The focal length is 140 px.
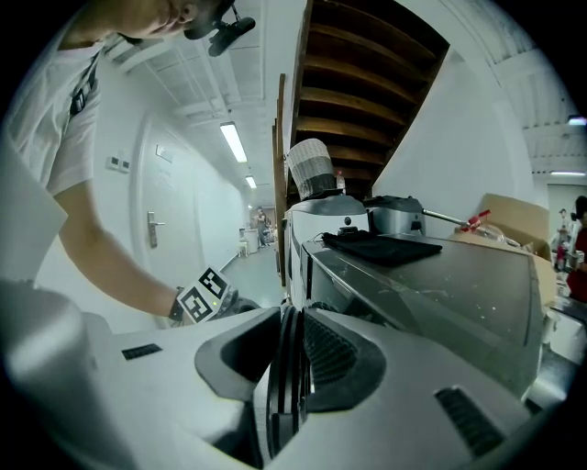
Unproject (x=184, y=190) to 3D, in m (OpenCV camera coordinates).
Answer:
(-1.418, -0.643, 1.467)

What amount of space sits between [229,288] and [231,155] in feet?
11.18

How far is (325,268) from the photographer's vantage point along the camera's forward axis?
0.855ft

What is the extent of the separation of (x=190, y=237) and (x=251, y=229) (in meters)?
2.59

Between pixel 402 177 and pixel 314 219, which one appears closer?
pixel 314 219

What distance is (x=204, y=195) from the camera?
200.5cm

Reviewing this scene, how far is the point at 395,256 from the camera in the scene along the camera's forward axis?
0.824 ft

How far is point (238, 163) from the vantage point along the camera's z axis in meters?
3.13

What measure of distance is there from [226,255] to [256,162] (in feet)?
7.92

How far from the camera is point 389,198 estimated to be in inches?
41.69

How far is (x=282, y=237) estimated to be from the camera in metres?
1.86

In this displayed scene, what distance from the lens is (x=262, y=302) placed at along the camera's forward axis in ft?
5.26

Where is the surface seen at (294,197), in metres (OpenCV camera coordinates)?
(0.010, -0.586, 1.876)

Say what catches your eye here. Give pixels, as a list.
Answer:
- black cloth (385, 245)
- white door (155, 229)
- cardboard box (508, 216)

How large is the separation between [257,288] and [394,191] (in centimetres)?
230.0

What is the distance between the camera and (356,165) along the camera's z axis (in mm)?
1570

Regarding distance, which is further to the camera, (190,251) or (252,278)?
(252,278)

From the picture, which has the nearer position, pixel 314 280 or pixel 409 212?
pixel 314 280
